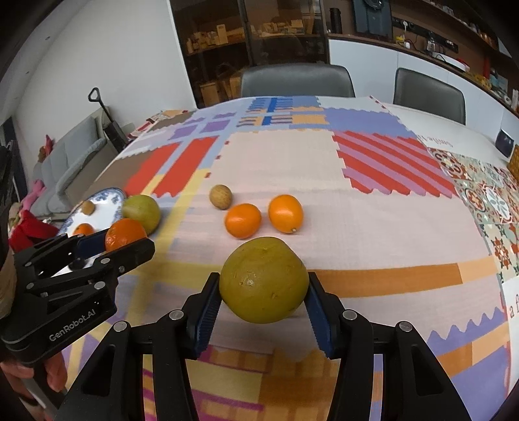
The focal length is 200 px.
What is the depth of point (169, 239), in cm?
20.4
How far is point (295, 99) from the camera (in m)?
0.476
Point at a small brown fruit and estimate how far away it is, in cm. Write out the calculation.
Position in the image: (220, 196)
Opposite edges: (220, 184), (220, 209)
Apparent size = 209 - 184 = 25 px
Physical size: about 2.7 cm
Distance = focal length * physical size / apparent size = 200 * 2.7 / 25 = 21.6 cm
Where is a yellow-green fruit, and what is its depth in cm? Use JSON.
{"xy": [263, 279], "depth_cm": 9.0}
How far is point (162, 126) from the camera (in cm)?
51.1
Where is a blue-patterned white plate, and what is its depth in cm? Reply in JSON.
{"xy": [109, 200], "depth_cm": 27.0}
